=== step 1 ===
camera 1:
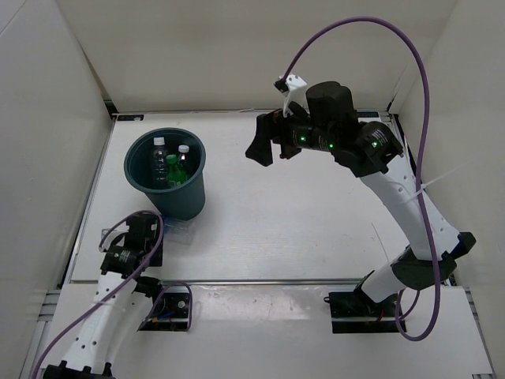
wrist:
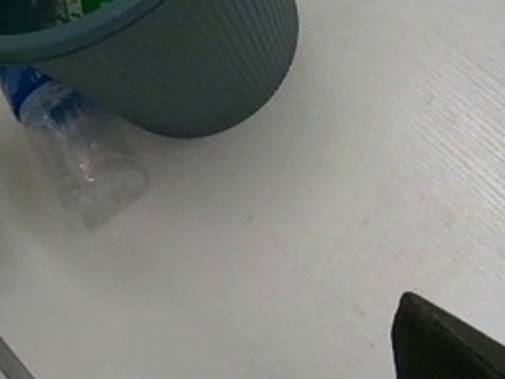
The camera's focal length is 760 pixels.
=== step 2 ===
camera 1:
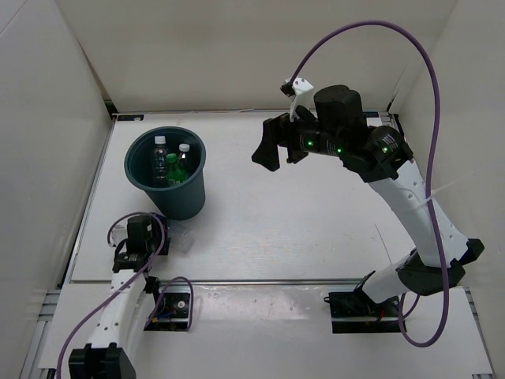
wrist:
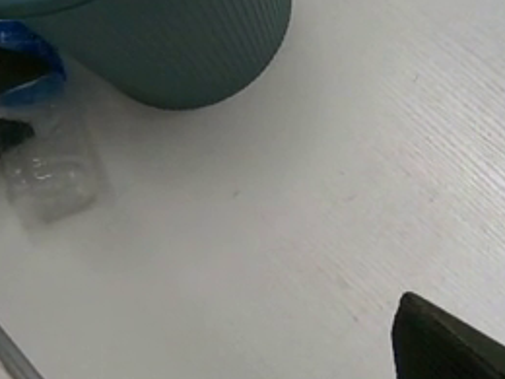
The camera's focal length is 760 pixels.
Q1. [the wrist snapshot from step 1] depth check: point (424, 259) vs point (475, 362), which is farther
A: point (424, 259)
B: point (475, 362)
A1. A

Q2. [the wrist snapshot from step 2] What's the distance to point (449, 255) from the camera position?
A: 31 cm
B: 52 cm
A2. B

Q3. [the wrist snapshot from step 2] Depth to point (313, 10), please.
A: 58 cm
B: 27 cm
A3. A

